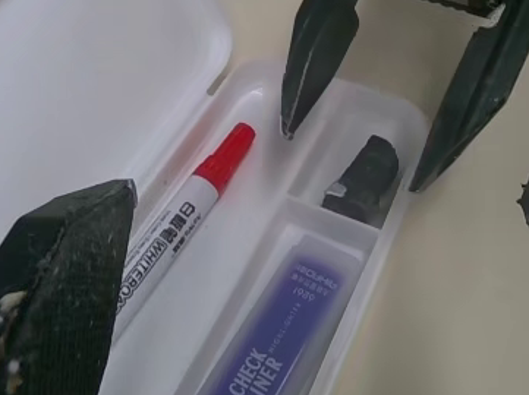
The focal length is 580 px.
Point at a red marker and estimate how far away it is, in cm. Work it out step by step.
Location: (150, 256)
Opposite edges: (157, 216), (188, 239)
Size in the image = √((188 - 157)² + (239 - 216)²) = 39 px
Physical size ≈ 1.3 cm
Depth = focal length × physical size / size in the image = 580 × 1.3 / 39 = 19.3 cm
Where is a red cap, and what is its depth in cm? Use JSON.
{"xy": [222, 164], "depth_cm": 21.8}
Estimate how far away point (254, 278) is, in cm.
20.1
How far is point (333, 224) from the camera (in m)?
0.212
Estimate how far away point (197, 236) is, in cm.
21.1
